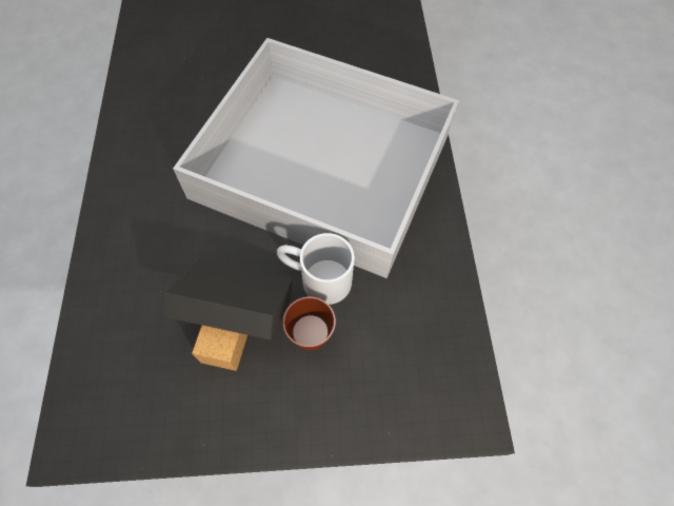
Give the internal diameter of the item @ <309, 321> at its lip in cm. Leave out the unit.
6.0
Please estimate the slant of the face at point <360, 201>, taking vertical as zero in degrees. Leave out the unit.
90
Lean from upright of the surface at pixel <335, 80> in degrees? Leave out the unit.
0
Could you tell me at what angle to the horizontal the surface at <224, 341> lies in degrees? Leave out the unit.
0
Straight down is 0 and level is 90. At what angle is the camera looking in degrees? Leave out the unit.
27
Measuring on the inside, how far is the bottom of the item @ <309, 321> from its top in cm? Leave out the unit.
4.3
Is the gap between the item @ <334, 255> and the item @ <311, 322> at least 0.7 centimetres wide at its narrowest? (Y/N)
Y
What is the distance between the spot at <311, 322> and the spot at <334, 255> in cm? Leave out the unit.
9.5
